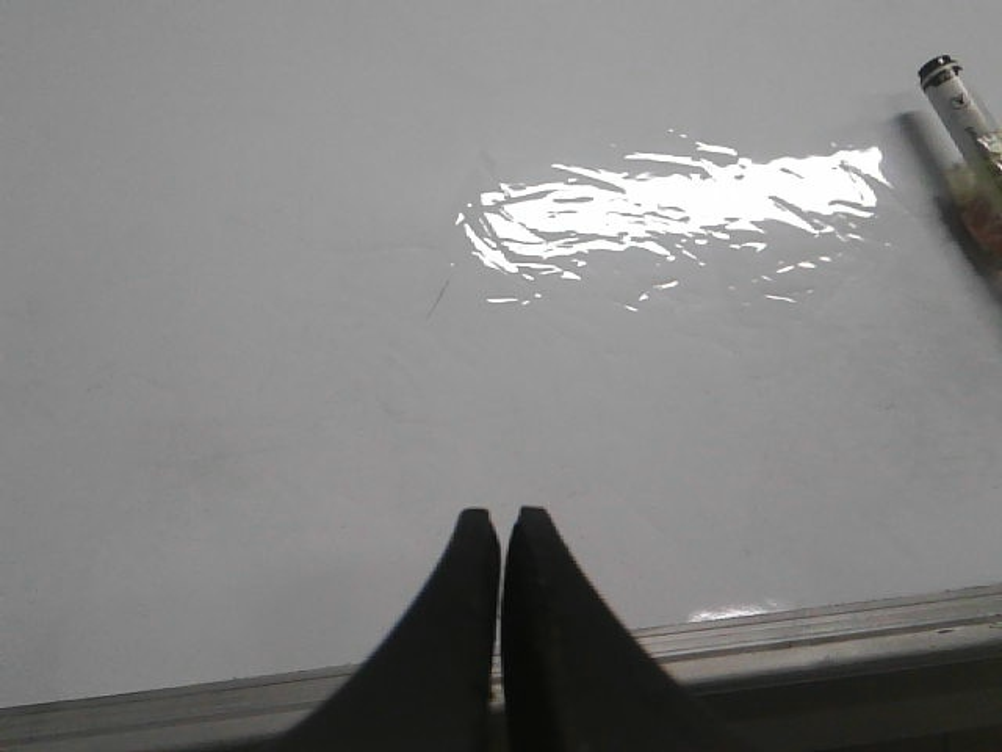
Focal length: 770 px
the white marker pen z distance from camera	11.6 inches
